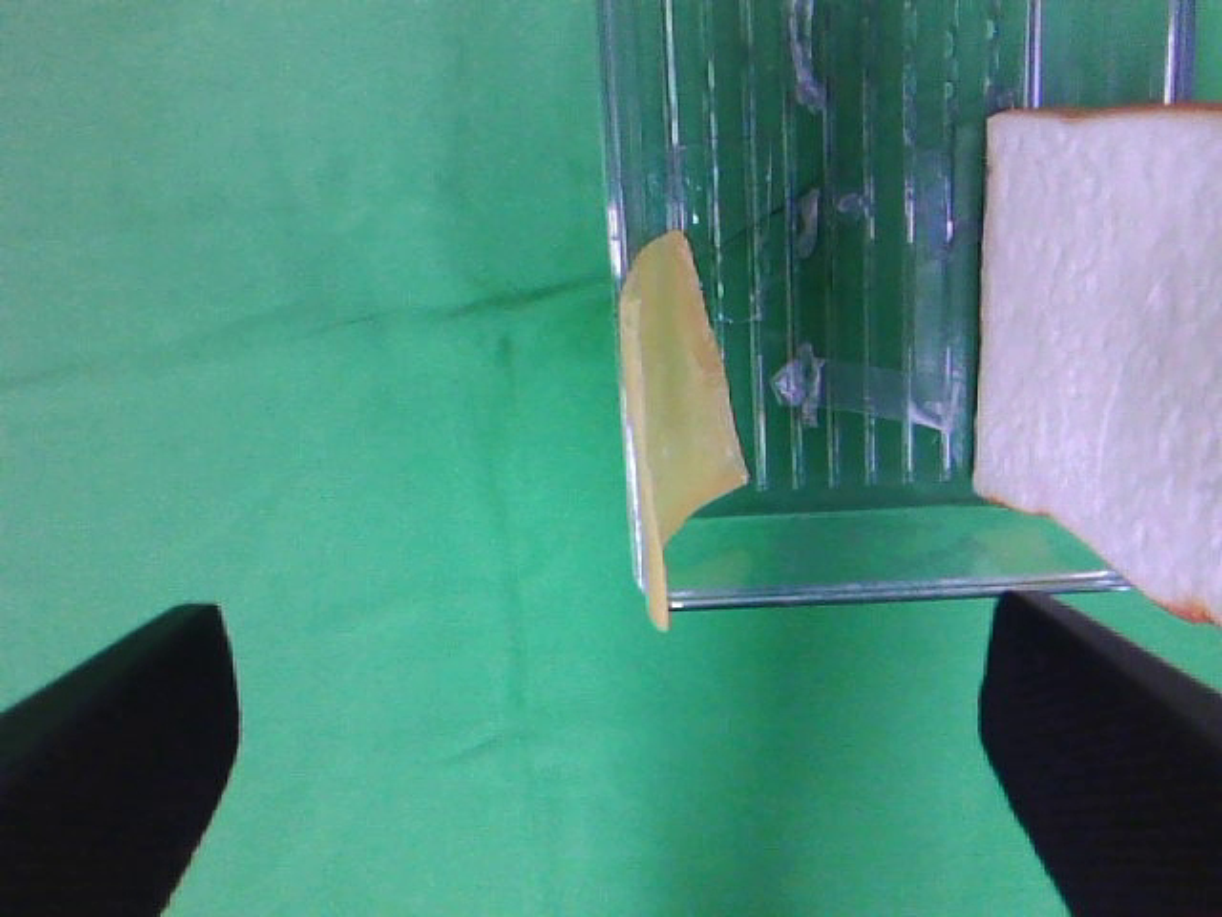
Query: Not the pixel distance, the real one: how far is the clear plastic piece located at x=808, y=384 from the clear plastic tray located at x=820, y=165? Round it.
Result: around 6cm
